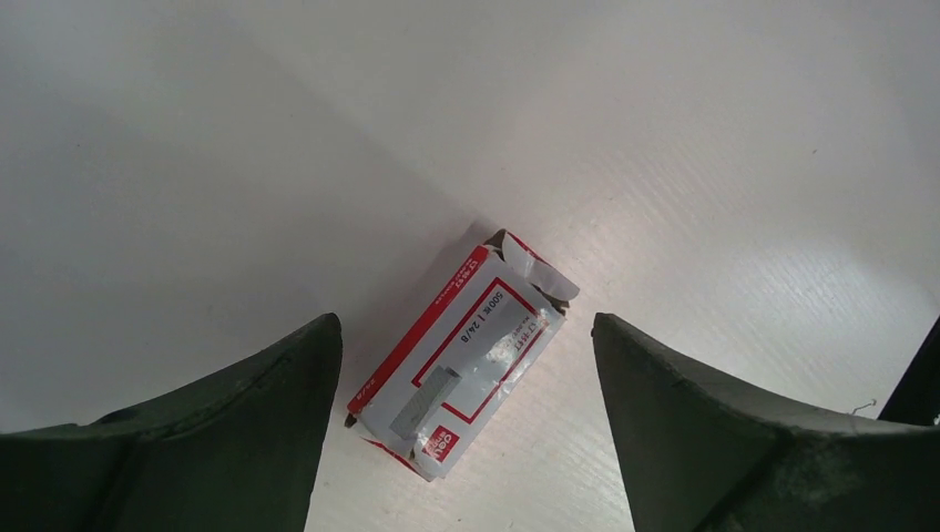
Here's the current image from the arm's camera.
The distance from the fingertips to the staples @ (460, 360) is 1.1 cm.
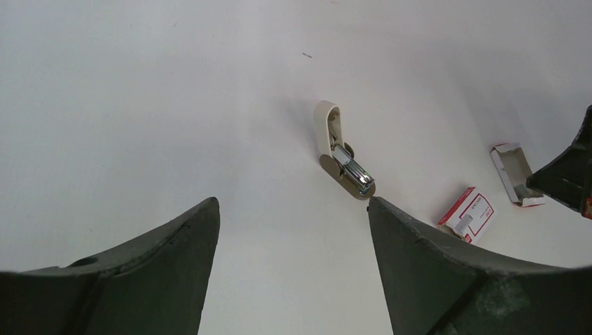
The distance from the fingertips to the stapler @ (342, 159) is 16.1 cm.
